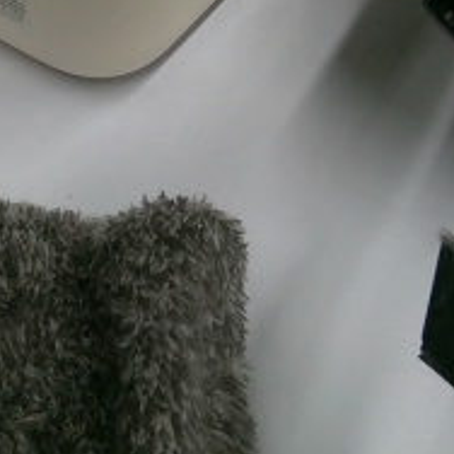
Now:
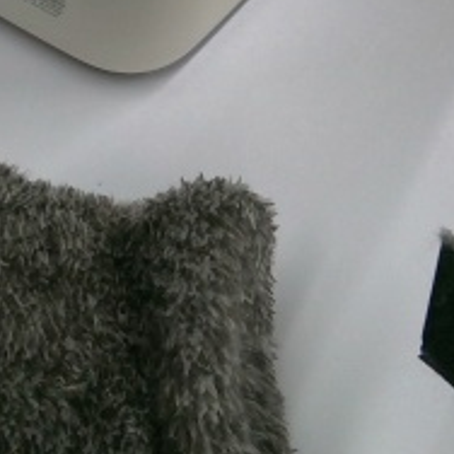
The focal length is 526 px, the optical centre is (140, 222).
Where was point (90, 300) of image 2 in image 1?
[52, 324]
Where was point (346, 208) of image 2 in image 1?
[326, 217]
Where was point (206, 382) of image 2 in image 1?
[162, 419]
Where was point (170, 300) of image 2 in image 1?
[126, 331]
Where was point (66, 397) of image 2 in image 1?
[24, 429]
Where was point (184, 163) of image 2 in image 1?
[157, 173]
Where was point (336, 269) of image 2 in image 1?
[315, 282]
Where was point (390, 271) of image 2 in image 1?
[371, 283]
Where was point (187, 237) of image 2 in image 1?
[145, 262]
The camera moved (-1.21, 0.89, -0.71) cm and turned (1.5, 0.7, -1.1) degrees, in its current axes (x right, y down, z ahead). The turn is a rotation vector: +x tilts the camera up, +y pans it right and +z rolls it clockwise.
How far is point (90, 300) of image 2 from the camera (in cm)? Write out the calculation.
Same point in image 1: (52, 324)
Lens distortion: small
Corrected for the turn = (52, 324) rotated by (-1.5, -0.7, 1.1) degrees = (43, 337)
Shift in x = 43 − 90 = -47 px
Pixels from centre = 43 − 140 = -97 px
Depth = (focal length × move right − pixels from centre × move ahead) / shift = (526 × (-1.21) − (-97) × (-0.71)) / (-47) = (-636.46 − 68.87) / (-47) = -705.33 / (-47) = 15.0 cm
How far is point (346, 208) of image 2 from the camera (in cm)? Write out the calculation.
Same point in image 1: (326, 217)
Lens distortion: small
Corrected for the turn = (326, 217) rotated by (-1.5, -0.7, 1.1) degrees = (319, 234)
Shift in x = 319 − 346 = -27 px
Pixels from centre = 319 − 140 = 179 px
Depth = (focal length × move right − pixels from centre × move ahead) / shift = (526 × (-1.21) − 179 × (-0.71)) / (-27) = (-636.46 − (-127.09)) / (-27) = -509.37 / (-27) = 18.9 cm
